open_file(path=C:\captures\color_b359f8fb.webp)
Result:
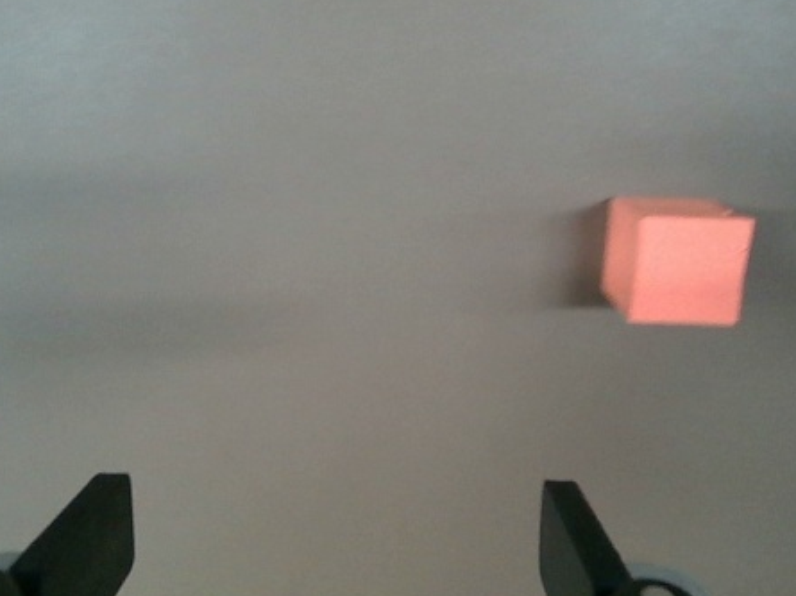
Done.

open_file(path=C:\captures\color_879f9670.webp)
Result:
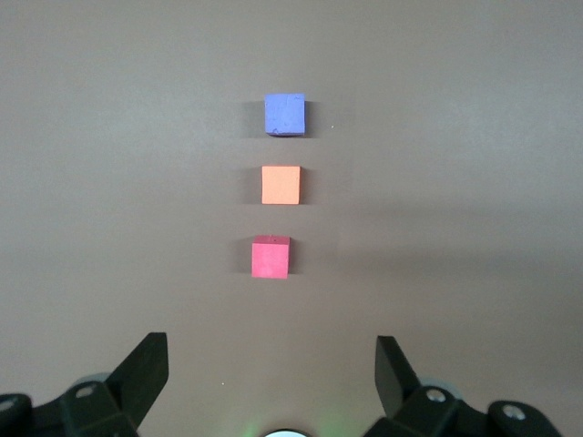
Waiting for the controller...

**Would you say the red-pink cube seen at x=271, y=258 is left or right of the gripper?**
left

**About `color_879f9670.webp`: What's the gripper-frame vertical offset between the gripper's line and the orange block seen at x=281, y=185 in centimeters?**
up 8.6

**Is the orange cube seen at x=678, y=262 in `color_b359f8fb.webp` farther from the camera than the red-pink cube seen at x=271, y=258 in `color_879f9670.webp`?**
No

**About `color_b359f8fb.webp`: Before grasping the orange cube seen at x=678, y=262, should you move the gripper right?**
Yes

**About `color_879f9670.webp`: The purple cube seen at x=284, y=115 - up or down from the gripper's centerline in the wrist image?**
up

